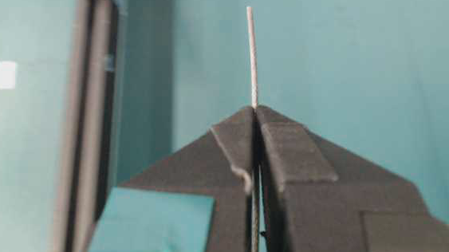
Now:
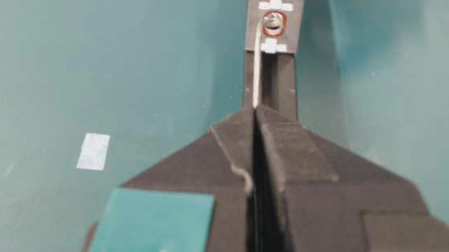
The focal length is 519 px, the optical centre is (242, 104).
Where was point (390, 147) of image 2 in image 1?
[205, 42]
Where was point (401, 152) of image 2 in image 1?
[212, 45]
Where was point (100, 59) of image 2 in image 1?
[4, 5]
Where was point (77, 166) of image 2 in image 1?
out of view
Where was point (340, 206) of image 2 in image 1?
on the gripper
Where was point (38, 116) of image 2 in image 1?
out of view
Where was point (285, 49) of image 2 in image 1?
out of view
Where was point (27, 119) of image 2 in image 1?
out of view
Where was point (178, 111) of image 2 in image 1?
[58, 37]
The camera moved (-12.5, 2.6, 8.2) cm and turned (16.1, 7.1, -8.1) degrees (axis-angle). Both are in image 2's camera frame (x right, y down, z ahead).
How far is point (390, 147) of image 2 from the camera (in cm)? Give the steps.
In image 1: (205, 42)
Lens distortion: small
Corrected for the turn = (205, 42) rotated by (-16.1, -7.1, 8.1) degrees = (138, 179)
Disparity in x = 138 - 390 = -252 px
Pixels from centre = 138 - 242 = -104 px
Depth = (focal length × move right - pixels from centre × move ahead) / disparity = (519 × (-12.5) - (-104) × 8.2) / (-252) = (-6487.5 - (-852.8)) / (-252) = -5634.7 / (-252) = 22.4 cm
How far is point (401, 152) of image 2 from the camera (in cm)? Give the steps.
In image 1: (212, 45)
Lens distortion: small
Corrected for the turn = (212, 45) rotated by (-16.1, -7.1, 8.1) degrees = (144, 183)
Disparity in x = 144 - 401 = -257 px
Pixels from centre = 144 - 242 = -98 px
Depth = (focal length × move right - pixels from centre × move ahead) / disparity = (519 × (-12.5) - (-98) × 8.2) / (-257) = (-6487.5 - (-803.6)) / (-257) = -5683.9 / (-257) = 22.1 cm
